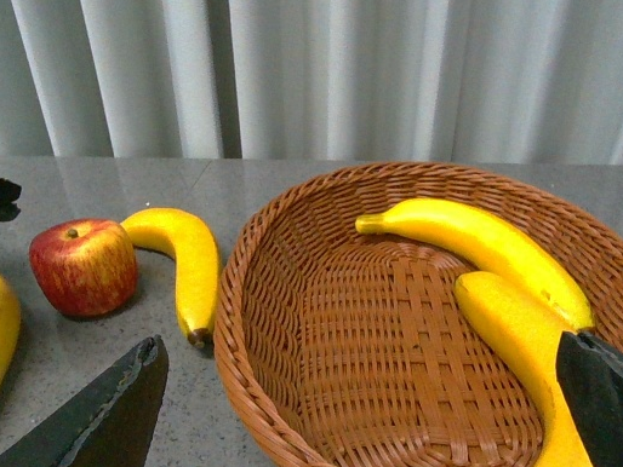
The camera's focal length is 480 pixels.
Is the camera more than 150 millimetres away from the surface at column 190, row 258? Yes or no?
yes
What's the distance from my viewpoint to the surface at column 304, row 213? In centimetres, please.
roughly 38.9 centimetres
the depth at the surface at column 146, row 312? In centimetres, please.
roughly 35.7 centimetres
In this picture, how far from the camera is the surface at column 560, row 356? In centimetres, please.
roughly 9.9 centimetres
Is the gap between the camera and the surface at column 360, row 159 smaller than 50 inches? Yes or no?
yes
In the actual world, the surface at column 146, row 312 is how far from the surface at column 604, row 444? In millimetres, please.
roughly 324 millimetres
